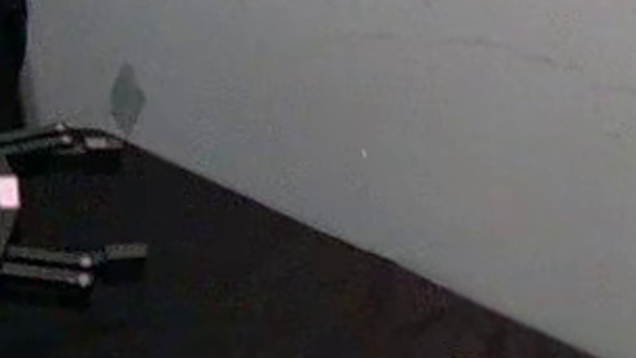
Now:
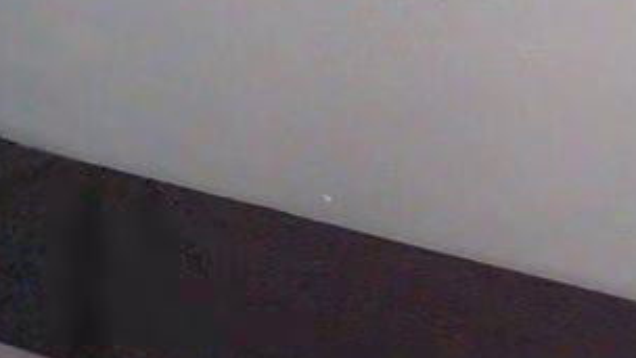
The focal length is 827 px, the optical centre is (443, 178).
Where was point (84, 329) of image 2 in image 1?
out of view
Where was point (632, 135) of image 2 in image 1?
out of view
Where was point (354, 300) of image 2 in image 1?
out of view
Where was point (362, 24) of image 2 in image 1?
out of view
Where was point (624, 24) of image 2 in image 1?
out of view
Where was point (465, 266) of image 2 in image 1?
out of view
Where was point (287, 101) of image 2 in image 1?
out of view
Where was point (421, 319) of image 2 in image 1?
out of view
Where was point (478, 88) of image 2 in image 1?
out of view
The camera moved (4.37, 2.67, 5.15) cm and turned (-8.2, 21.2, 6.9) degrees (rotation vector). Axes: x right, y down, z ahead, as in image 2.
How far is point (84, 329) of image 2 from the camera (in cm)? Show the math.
In image 1: out of view, so can't triangulate
Estimated depth ~ 35.7 cm
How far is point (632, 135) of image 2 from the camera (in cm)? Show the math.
In image 1: out of view, so can't triangulate
Estimated depth ~ 40.0 cm
